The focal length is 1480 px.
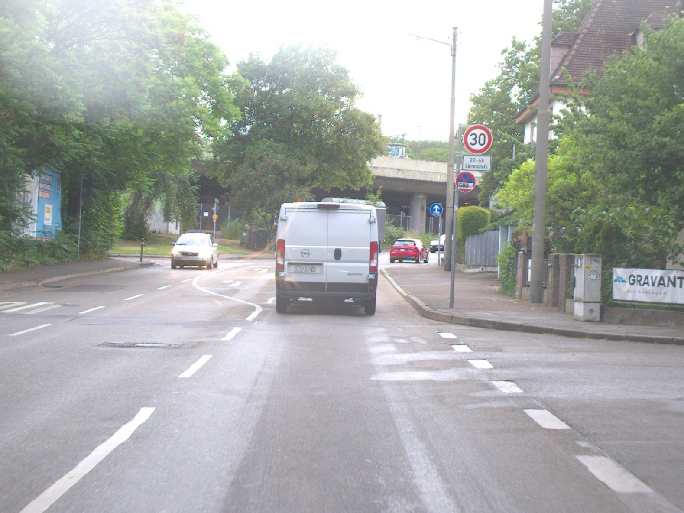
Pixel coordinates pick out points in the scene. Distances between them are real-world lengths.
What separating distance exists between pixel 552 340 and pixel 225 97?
31.7 metres

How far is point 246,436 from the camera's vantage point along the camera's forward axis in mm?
11834

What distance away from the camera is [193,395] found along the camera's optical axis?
14.9m

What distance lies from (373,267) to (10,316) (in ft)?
22.7

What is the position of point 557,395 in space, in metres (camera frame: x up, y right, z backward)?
(-1.42, 2.22, -15.29)

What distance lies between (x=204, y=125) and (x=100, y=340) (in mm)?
30764

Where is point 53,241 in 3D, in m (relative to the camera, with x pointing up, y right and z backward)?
(0.49, -9.57, -49.24)

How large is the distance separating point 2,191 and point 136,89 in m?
5.90

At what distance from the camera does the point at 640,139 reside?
2524 centimetres

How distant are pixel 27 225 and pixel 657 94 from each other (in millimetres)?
24720

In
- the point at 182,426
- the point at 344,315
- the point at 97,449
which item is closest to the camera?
the point at 97,449

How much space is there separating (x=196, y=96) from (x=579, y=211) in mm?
21211

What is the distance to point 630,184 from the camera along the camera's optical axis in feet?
84.1

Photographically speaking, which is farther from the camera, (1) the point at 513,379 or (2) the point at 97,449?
(1) the point at 513,379

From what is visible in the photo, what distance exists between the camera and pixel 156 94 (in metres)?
47.6

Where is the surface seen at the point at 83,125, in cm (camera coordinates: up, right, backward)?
(350, -691, -3974)

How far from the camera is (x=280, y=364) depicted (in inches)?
733

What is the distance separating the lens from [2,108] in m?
38.8

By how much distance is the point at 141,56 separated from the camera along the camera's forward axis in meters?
52.9

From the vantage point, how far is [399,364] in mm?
19102

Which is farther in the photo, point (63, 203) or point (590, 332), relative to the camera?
point (63, 203)

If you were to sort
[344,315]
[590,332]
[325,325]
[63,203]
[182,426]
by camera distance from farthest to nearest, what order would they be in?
1. [63,203]
2. [344,315]
3. [325,325]
4. [590,332]
5. [182,426]

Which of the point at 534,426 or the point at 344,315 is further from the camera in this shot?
the point at 344,315
